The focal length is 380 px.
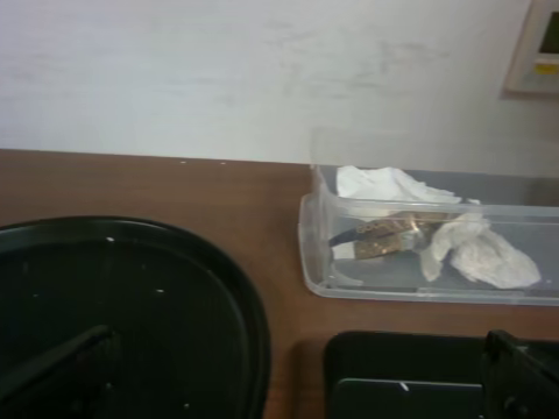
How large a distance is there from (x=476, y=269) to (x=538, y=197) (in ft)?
0.632

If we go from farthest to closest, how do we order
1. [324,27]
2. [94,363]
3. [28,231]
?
[324,27] > [28,231] > [94,363]

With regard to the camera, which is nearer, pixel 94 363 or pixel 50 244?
pixel 94 363

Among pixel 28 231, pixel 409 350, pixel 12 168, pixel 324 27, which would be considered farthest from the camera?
pixel 12 168

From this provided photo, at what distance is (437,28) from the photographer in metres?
0.514

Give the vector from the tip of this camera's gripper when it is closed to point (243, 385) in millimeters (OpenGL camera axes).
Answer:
(-29, -90, -173)

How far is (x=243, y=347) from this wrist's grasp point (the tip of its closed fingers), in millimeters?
215

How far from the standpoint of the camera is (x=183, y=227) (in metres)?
0.446

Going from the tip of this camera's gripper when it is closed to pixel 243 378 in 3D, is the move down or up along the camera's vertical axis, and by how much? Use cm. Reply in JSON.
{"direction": "down", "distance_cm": 8.7}

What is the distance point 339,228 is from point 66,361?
25.6 cm

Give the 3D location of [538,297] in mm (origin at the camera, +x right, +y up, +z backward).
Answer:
(253, -86, -355)

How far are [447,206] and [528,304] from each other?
15.1 cm

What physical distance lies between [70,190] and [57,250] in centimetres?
15.3

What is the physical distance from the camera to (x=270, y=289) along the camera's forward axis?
1.184 ft

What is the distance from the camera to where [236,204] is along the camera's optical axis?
0.499 m

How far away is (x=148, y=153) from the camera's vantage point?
629 millimetres

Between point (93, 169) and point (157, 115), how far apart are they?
4.92 inches

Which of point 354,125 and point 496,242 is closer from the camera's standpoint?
point 496,242

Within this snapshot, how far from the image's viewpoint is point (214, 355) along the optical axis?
28.9cm

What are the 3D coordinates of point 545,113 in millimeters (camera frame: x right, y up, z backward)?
(414, 150, -564)

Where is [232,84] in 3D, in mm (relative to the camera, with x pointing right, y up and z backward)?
(-70, 187, -567)

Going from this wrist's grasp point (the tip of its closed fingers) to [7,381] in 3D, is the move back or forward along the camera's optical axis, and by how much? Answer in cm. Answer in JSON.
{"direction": "back", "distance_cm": 2.8}

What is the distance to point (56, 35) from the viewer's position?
21.34 inches

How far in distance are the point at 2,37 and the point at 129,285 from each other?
44.6 cm

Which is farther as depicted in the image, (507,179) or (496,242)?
(507,179)

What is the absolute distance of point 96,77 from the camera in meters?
0.570

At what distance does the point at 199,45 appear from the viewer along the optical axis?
54.2 cm
